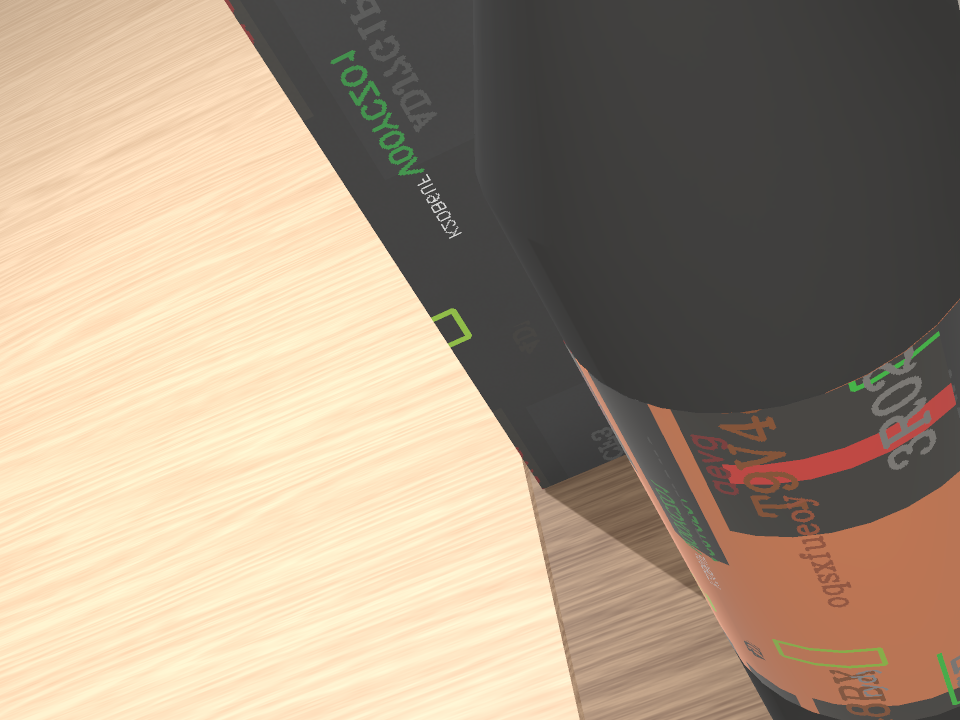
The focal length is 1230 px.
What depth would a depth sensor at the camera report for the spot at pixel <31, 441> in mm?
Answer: roughly 1771 millimetres
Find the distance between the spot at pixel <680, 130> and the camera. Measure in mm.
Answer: roughly 158 millimetres
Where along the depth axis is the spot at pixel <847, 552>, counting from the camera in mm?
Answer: roughly 215 millimetres
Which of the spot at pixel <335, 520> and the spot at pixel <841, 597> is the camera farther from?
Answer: the spot at pixel <335, 520>
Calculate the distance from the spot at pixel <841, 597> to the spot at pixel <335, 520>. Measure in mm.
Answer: roughly 1219 millimetres
